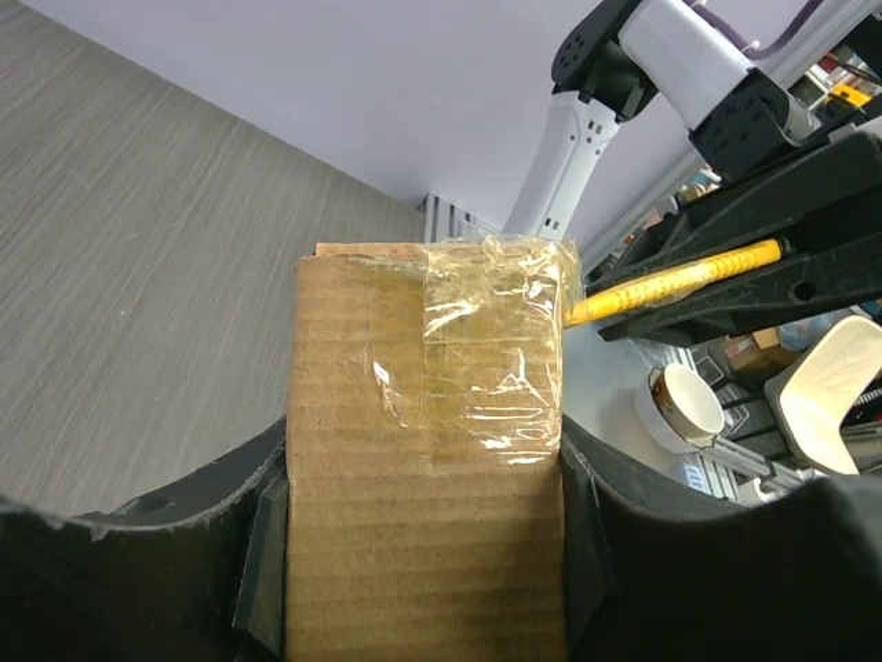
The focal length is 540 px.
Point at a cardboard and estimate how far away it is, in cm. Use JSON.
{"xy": [427, 537], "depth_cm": 9.3}
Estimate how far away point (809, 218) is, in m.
0.23
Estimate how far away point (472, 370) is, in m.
0.10
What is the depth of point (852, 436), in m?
2.97
